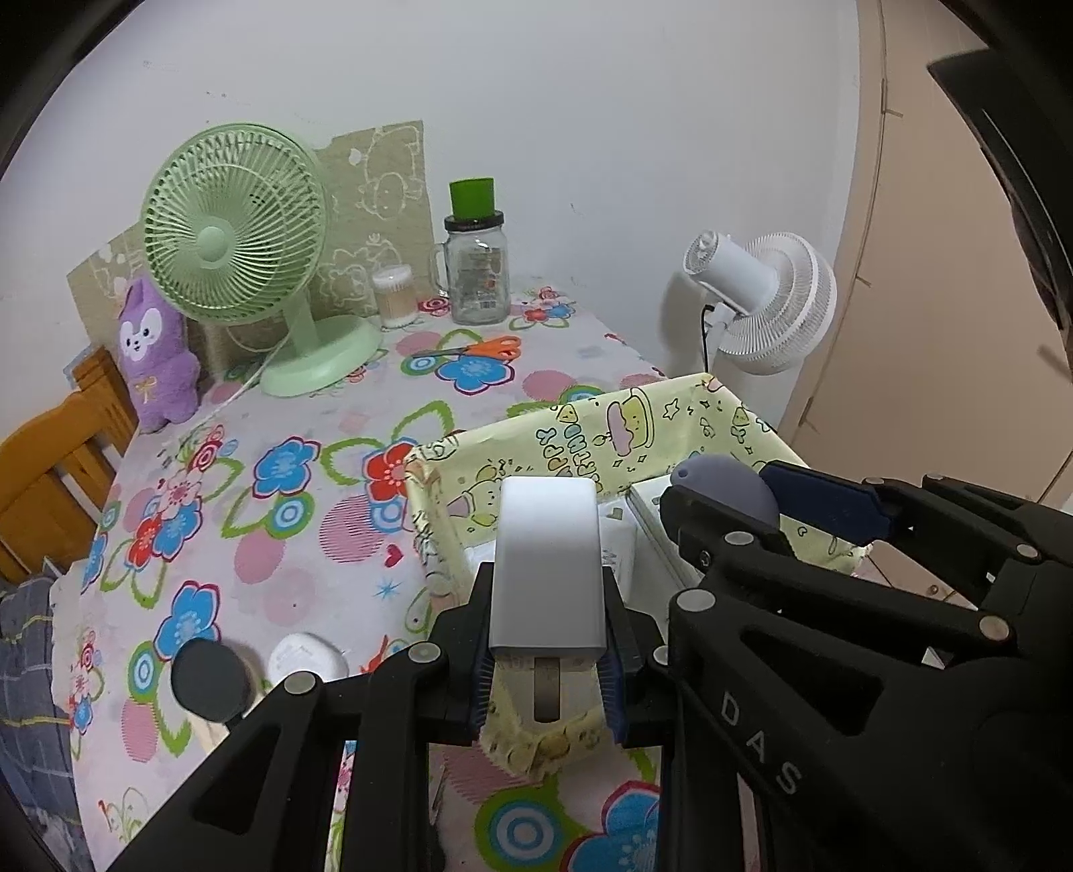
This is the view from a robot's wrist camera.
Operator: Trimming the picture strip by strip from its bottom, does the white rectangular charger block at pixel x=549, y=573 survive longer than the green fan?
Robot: no
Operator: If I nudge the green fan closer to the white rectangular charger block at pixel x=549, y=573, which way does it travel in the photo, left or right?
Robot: right
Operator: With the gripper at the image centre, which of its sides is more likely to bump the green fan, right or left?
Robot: left
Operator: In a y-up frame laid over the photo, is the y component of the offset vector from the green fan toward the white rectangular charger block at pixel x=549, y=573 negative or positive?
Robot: negative
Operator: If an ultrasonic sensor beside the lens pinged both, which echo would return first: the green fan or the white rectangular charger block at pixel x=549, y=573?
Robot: the white rectangular charger block
